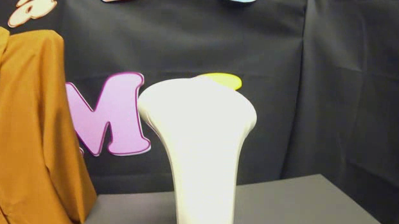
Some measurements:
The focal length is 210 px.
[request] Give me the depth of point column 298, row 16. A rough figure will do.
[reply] 29 in.
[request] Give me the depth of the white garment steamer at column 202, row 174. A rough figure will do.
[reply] 4 in.
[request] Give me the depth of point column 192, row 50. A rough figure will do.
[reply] 27 in.
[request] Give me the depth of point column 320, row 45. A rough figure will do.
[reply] 28 in.
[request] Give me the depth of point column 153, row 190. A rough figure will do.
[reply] 29 in.
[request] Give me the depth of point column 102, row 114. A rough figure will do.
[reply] 26 in.
